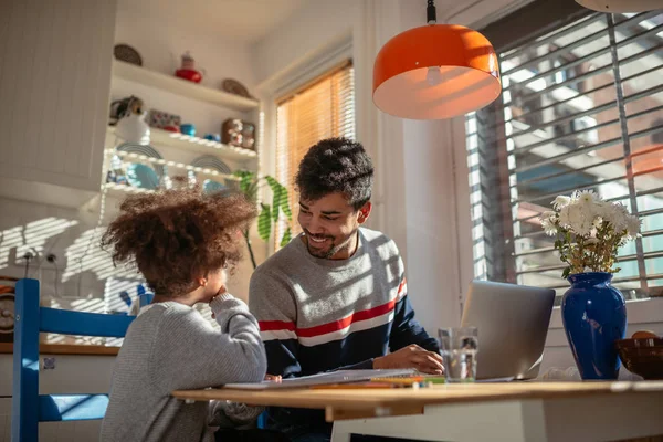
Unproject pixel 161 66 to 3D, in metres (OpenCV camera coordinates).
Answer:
(-1.05, -0.95, 3.75)

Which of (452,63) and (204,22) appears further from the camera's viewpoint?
(204,22)

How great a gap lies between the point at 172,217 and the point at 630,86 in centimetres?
178

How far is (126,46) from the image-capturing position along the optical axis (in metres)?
3.54

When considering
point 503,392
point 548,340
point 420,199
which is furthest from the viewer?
point 420,199

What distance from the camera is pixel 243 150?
3.83 m

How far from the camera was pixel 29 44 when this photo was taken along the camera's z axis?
2861 millimetres

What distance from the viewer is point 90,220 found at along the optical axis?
332 centimetres

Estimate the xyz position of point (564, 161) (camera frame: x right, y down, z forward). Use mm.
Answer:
(901, -229, 2354)

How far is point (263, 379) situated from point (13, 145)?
7.11 ft

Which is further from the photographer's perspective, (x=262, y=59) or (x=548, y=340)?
(x=262, y=59)

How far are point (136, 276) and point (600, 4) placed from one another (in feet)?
9.08

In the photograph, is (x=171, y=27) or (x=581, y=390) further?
(x=171, y=27)

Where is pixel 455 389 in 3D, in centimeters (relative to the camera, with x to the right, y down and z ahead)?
(16, 22, 79)

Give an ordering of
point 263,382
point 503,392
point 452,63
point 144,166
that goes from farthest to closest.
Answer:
point 144,166 → point 452,63 → point 263,382 → point 503,392

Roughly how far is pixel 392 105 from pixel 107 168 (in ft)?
7.01

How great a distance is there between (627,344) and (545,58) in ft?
4.91

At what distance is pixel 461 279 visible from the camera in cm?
266

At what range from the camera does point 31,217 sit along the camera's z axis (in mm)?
3133

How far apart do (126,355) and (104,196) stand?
2.53m

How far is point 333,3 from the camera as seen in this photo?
3.39m

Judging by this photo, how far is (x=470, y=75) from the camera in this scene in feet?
5.42

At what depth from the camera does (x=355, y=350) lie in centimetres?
173
